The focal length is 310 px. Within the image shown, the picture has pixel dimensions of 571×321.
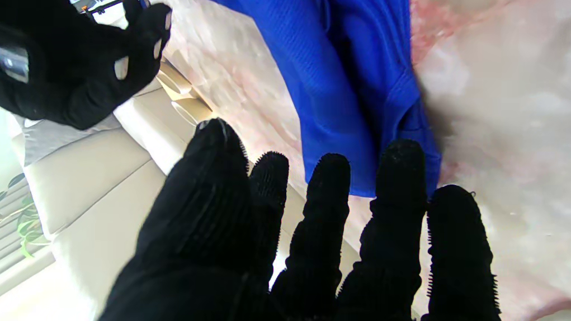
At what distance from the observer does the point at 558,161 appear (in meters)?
0.154

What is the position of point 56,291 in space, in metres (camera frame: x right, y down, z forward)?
(-0.376, 0.215, 0.479)

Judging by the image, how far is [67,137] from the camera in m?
0.658

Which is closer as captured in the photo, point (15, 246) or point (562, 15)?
point (562, 15)

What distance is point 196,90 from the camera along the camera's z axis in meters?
0.677

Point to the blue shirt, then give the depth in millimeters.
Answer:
[335,66], 199 millimeters

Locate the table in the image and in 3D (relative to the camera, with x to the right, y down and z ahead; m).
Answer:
[525,95], at (0.114, -0.031, 0.149)

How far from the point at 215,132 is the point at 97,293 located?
1.631ft

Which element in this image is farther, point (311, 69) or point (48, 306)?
point (48, 306)

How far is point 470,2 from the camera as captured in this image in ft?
0.475

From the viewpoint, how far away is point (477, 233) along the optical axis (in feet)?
0.354

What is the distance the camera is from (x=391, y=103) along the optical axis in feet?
0.644

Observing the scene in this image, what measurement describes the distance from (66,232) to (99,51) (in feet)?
1.530

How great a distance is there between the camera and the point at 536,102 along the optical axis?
147mm

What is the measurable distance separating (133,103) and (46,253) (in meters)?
0.357

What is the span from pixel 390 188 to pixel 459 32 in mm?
98

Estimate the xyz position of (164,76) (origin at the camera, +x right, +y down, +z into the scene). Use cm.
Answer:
(-30.4, -21.1, 75.1)

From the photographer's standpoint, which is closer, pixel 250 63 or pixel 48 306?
pixel 250 63

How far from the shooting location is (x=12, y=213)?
1.858 ft
